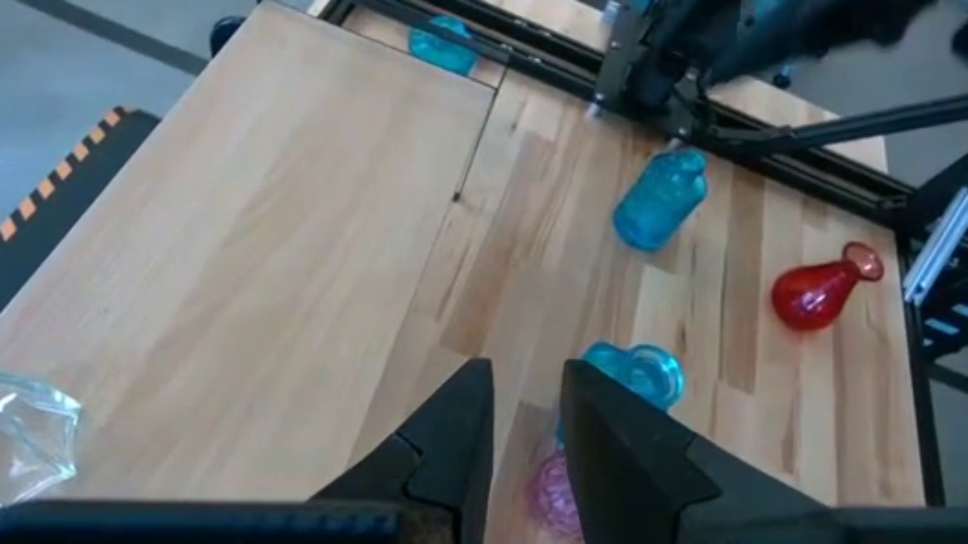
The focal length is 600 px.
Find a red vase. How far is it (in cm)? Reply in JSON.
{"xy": [813, 288], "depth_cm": 59.0}
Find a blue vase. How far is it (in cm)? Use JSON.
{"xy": [670, 189], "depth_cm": 56.9}
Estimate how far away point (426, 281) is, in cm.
54.9
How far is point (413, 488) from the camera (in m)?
0.061
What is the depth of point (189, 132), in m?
0.389
